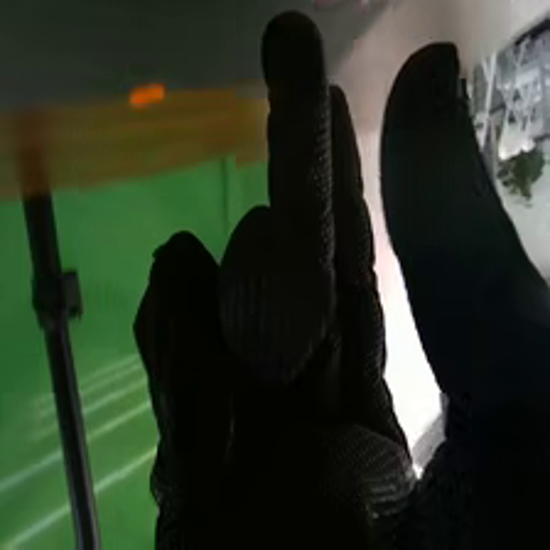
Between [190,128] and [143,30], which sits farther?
[190,128]

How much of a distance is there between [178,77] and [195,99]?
0.097 feet

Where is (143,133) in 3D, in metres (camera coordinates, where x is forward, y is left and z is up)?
(0.235, 0.114, 0.067)

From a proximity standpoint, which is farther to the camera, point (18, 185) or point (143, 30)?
point (18, 185)

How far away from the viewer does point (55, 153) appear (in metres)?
0.216

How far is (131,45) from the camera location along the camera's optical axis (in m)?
0.152

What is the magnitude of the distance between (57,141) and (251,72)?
146 millimetres

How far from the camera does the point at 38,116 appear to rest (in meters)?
0.174

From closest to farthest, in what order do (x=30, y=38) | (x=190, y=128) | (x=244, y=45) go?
(x=30, y=38) → (x=244, y=45) → (x=190, y=128)

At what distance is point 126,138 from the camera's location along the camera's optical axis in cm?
23.3

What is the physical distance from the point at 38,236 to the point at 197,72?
200 mm

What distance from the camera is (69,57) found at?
0.145m

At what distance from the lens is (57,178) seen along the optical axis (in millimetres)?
249

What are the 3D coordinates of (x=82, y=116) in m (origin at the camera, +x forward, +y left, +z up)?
(0.189, 0.134, 0.061)

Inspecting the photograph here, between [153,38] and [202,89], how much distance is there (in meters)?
0.057

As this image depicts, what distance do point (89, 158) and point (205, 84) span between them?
11.8cm

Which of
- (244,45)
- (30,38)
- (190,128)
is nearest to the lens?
(30,38)

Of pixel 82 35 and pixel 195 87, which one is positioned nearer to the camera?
pixel 82 35

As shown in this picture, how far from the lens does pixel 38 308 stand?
26.3cm

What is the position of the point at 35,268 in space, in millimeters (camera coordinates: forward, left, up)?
(264, 233, 2)

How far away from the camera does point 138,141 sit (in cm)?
24.2

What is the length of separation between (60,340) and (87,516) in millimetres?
103

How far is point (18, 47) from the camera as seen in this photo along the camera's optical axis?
0.431 feet
